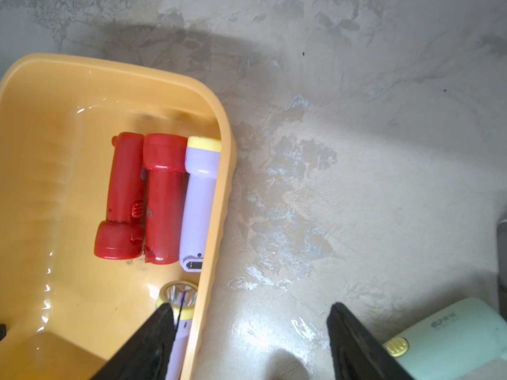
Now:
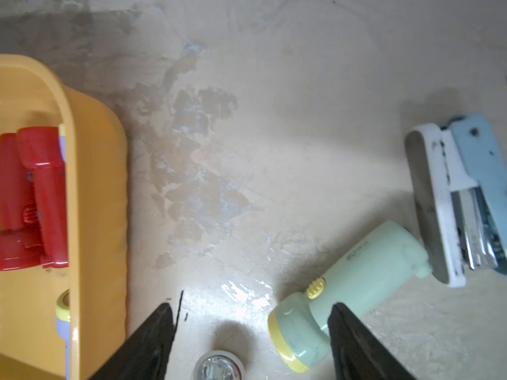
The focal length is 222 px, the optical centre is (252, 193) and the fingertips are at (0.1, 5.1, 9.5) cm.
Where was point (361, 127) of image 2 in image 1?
[454, 204]
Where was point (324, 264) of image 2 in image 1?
[397, 322]
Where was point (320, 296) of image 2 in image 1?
[403, 355]
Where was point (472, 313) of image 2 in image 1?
out of view
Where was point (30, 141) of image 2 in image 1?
[156, 145]
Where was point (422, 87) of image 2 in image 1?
out of view
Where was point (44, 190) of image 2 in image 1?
[158, 191]
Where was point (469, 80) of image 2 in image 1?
out of view
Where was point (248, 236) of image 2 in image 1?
[326, 279]
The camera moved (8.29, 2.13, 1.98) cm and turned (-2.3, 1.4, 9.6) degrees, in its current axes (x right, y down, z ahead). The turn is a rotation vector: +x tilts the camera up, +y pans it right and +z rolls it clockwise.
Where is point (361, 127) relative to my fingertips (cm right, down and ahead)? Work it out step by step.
Match in image 1: (454, 204)
Lens distortion: small
With the camera's turn undone = (454, 204) rotated by (2.3, -1.4, -9.6) degrees = (443, 162)
Disparity in x = 443 - 361 = 82 px
Pixels from centre = 443 - 252 = 191 px
Depth = (focal length × move right - pixels from centre × move ahead) / disparity = (222 × 8.29 - 191 × 1.98) / 82 = (1840.38 - 378.18) / 82 = 1462.2 / 82 = 17.8 cm
Right of the camera ≈ 8.8 cm
Down from the camera ≈ -4.9 cm
From the fingertips = (right, down, depth) - fingertips = (8.8, -4.9, 17.8) - (0.1, 5.1, 9.5) = (8.7, -10.0, 8.3) cm
Between the fingers? no
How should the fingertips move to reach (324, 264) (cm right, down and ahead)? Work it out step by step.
Match in image 1: (397, 322)
Lens distortion: small
With the camera's turn undone = (397, 322) rotated by (2.3, -1.4, -9.6) degrees = (405, 284)
Disparity in x = 405 - 324 = 81 px
Pixels from centre = 405 - 252 = 153 px
Depth = (focal length × move right - pixels from centre × move ahead) / disparity = (222 × 8.29 - 153 × 1.98) / 81 = (1840.38 - 302.94) / 81 = 1537.44 / 81 = 19.0 cm
Right of the camera ≈ 6.2 cm
Down from the camera ≈ 5.7 cm
From the fingertips = (right, down, depth) - fingertips = (6.2, 5.7, 19.0) - (0.1, 5.1, 9.5) = (6.1, 0.6, 9.5) cm
Between the fingers? no
